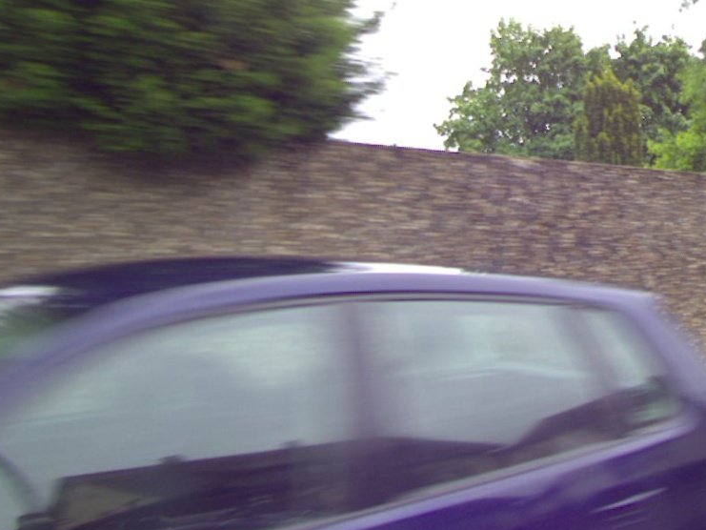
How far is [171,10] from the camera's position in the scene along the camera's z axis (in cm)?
534

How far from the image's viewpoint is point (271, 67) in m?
5.63

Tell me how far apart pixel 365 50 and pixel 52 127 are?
6.47 feet

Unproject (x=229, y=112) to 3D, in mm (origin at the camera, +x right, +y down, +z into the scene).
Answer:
(-693, -851, 5615)

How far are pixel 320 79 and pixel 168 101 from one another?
1282 mm

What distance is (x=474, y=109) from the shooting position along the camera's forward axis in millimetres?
45236

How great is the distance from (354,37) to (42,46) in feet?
6.41

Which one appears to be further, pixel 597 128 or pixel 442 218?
pixel 597 128

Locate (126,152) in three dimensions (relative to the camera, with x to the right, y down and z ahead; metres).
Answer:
(-1.30, -0.64, 5.79)

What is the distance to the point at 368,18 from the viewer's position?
6.18 meters

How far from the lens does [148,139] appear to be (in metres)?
5.75

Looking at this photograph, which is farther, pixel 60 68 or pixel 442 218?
pixel 442 218

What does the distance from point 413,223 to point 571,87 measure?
132 feet

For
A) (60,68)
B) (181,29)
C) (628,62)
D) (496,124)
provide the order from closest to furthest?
(60,68)
(181,29)
(496,124)
(628,62)

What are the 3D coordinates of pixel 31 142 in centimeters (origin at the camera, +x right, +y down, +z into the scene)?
(-176, -66, 562)

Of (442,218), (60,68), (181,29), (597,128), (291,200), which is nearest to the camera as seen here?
(60,68)

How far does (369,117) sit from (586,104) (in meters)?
19.4

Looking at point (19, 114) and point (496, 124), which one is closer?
point (19, 114)

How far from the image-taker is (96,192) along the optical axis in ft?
19.0

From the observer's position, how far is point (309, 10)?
589 centimetres

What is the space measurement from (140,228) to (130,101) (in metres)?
0.79

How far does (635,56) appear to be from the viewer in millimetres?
47121

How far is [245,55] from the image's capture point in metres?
5.52
